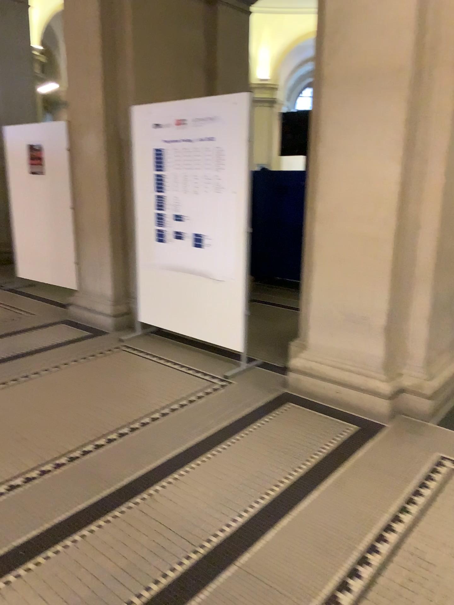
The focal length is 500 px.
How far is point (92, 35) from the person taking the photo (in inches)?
169

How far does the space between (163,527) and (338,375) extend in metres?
1.52

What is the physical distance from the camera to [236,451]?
264cm

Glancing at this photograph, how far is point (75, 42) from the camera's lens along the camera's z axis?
14.4 ft

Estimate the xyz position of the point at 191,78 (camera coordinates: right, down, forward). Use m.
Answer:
(-0.32, -2.01, 4.63)

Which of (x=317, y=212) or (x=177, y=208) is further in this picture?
(x=177, y=208)

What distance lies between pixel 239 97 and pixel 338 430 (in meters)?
2.25

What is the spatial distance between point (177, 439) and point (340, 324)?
1.24 metres

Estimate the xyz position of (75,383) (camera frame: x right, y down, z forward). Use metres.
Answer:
(-1.06, 0.61, 3.52)

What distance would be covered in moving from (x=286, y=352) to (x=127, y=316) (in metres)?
1.65

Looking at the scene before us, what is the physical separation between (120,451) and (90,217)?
105 inches

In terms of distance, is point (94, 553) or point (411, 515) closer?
point (94, 553)

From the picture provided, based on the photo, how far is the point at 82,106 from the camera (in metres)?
4.50

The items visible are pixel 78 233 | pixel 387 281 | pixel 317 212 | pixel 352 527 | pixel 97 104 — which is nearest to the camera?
pixel 352 527

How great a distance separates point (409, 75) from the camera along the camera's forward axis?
103 inches

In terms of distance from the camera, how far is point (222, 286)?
3.78m

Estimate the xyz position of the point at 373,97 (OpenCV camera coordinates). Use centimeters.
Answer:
(81, -110, 277)

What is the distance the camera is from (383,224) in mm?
2852

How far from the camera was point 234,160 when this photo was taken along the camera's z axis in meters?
3.47

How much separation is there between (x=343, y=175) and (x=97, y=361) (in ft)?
7.58

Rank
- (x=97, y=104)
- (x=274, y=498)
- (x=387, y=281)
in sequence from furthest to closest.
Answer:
1. (x=97, y=104)
2. (x=387, y=281)
3. (x=274, y=498)

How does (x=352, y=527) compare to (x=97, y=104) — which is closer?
(x=352, y=527)

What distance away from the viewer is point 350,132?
2.93 meters
